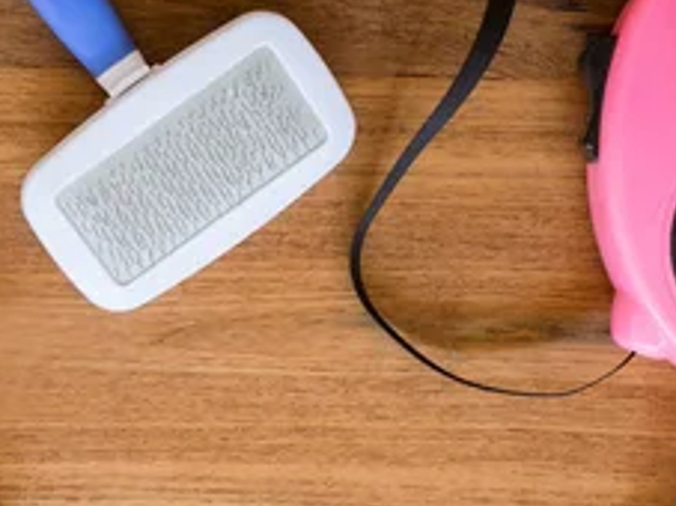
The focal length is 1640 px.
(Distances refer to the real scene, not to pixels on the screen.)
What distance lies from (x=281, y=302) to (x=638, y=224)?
0.14 metres

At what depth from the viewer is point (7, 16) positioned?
2.05 ft

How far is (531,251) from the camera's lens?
0.65 metres

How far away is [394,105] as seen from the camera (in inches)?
25.5

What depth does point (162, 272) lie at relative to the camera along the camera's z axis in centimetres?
60

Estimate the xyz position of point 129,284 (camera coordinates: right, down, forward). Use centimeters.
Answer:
(-8, 1, 60)

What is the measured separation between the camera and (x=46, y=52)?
24.7 inches

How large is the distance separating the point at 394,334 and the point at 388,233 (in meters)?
0.04

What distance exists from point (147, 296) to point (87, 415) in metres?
0.06

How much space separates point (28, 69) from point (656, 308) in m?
0.25

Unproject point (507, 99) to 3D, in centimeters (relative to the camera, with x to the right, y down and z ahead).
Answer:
(7, -6, 65)

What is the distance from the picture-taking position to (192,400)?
64cm

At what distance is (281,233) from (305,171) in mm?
43

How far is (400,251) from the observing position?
650mm

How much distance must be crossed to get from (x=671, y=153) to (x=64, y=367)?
0.24m

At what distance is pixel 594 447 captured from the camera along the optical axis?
0.66 m

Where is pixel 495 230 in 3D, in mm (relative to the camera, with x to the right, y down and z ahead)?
(61, -9, 653)

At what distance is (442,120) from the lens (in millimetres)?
634
